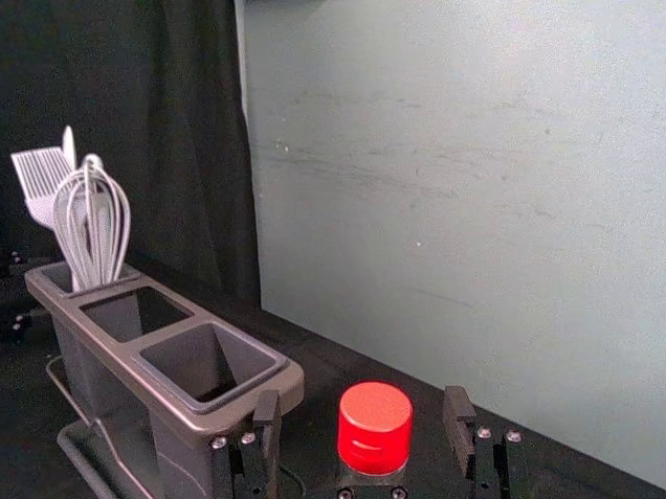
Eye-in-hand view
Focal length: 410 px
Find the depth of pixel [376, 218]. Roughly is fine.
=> 78 cm
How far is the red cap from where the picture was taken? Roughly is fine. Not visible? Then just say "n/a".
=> 16 cm
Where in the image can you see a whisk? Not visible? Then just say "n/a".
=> [98, 233]
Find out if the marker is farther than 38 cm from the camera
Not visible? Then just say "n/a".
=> n/a
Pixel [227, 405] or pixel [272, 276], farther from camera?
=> Pixel [272, 276]
